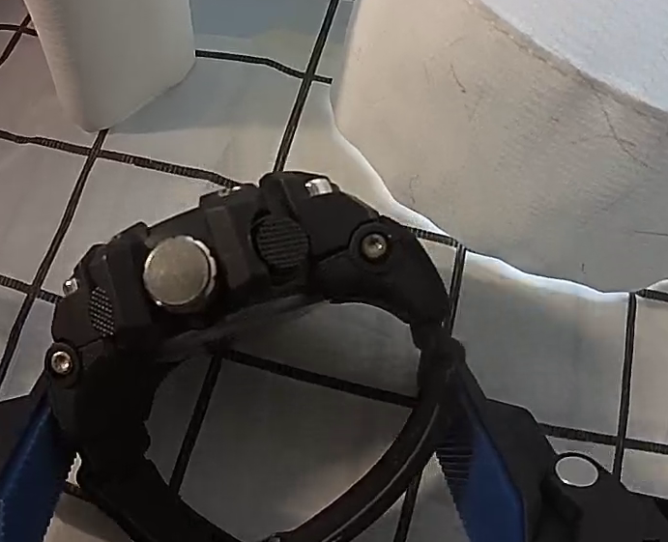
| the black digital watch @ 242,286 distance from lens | 3.0 inches |
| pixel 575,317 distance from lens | 5.5 inches |
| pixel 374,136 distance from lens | 5.2 inches |
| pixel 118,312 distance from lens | 3.0 inches |
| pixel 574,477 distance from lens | 3.0 inches |
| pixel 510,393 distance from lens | 5.1 inches |
